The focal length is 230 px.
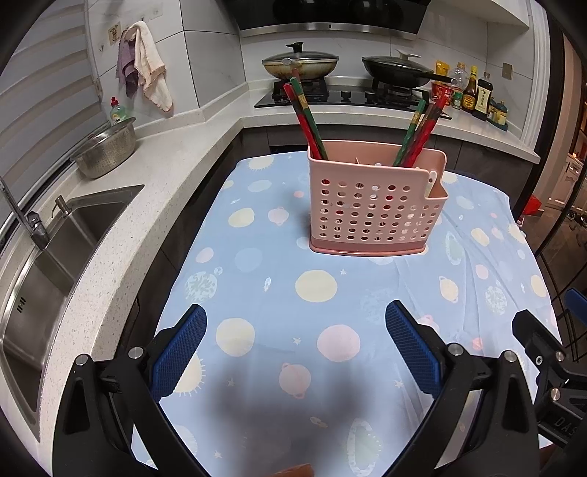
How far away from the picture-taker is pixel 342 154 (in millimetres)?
272

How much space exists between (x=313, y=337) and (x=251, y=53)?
1.31 metres

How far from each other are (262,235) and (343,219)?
0.14m

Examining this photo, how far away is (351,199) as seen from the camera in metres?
0.25

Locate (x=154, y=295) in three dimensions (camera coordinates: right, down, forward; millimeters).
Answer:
(-227, 94, 309)

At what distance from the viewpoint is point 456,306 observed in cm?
24.2

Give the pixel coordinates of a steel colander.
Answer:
(106, 149)

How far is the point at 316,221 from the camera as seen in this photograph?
292 mm

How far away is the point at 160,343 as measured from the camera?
7.4 centimetres

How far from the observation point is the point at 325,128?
66.1 centimetres

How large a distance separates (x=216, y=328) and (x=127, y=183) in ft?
1.41

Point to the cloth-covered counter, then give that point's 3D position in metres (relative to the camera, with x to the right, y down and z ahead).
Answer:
(257, 294), at (-0.048, 0.073, 0.284)

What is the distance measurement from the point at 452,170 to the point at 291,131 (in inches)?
24.86

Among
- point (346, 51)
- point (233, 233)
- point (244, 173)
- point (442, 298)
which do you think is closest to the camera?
point (442, 298)

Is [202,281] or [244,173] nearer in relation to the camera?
[202,281]

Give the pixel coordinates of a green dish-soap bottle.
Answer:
(118, 112)

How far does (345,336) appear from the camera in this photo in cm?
23.9

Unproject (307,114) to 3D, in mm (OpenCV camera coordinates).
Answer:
(16, -138, 225)

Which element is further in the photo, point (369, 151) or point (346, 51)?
point (346, 51)

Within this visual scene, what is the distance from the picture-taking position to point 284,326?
25.3cm
